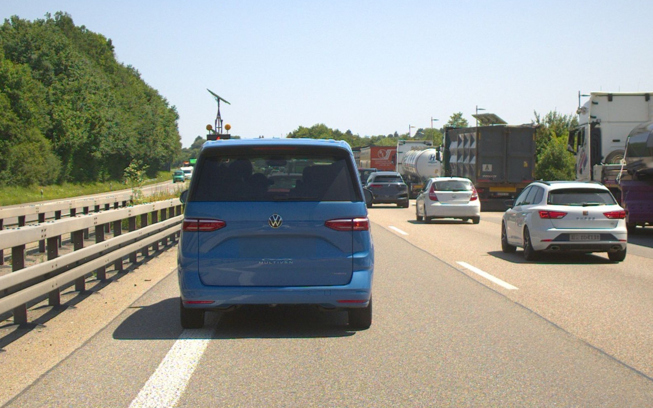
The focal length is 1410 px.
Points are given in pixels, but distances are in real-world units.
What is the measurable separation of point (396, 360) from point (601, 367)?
165cm

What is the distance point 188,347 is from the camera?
40.5 feet

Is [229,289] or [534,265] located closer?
[229,289]

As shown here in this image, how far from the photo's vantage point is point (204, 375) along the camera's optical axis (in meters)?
10.7

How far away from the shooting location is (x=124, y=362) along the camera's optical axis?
1152 centimetres

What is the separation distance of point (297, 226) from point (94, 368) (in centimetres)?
253

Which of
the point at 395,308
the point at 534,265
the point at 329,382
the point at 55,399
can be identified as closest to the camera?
the point at 55,399

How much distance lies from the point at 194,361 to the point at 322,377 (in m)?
1.33

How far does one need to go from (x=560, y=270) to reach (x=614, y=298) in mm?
4974

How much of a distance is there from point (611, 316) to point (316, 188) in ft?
13.5

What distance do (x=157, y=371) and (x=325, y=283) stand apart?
244cm

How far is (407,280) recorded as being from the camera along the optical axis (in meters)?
20.2

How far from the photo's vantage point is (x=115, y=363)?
448 inches

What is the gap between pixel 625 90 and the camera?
132ft

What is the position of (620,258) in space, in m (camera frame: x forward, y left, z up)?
(25.96, -5.42, -0.99)

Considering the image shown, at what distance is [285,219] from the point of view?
1276 centimetres

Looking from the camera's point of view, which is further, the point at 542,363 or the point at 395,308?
the point at 395,308

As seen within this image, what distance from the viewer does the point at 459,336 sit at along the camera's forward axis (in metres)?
13.4

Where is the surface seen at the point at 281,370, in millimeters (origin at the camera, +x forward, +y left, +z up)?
(10958, 348, -1285)

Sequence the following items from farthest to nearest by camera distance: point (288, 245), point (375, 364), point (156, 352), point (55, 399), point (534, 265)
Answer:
1. point (534, 265)
2. point (288, 245)
3. point (156, 352)
4. point (375, 364)
5. point (55, 399)

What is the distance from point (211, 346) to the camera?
1245 cm

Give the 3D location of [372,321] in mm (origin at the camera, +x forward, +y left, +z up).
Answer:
(13050, -424, -1080)

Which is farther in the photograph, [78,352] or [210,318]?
[210,318]
